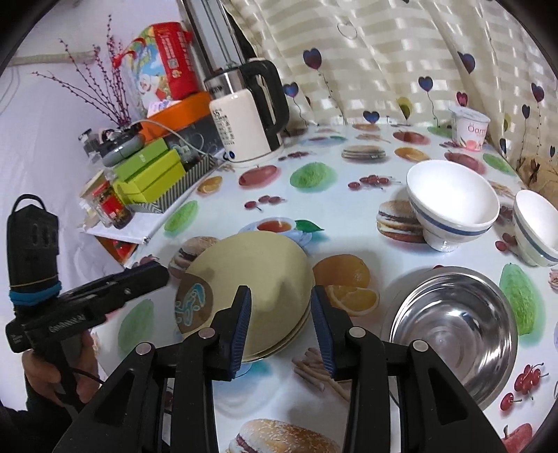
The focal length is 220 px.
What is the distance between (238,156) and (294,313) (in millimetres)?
408

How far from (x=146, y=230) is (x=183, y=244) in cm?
16.7

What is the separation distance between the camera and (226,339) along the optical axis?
7.5cm

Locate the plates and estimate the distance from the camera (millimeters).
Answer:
(251,278), 217 millimeters

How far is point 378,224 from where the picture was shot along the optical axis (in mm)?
250

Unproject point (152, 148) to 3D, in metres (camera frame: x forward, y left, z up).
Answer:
(0.451, 0.324, 0.226)

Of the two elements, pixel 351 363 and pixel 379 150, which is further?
pixel 379 150

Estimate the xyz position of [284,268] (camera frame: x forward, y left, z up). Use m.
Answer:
(0.210, -0.006, -0.031)

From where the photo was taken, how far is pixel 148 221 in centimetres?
45.6

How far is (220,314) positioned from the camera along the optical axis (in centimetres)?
9.0

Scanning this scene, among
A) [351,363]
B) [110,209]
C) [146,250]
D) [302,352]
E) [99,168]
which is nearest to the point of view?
[351,363]

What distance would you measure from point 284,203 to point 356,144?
9.83 inches

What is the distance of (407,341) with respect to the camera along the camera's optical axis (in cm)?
14.4

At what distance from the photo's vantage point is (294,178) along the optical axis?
384mm

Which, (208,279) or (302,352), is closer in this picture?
(302,352)

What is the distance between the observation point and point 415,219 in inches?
9.33

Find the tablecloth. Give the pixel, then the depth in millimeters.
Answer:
(369, 251), 227 millimeters

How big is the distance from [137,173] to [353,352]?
0.582 metres

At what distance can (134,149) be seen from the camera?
1.438ft

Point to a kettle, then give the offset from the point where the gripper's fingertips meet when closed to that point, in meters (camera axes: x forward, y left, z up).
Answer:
(249, 118), offset (0.282, 0.063, 0.293)

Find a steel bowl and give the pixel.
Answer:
[453,328]
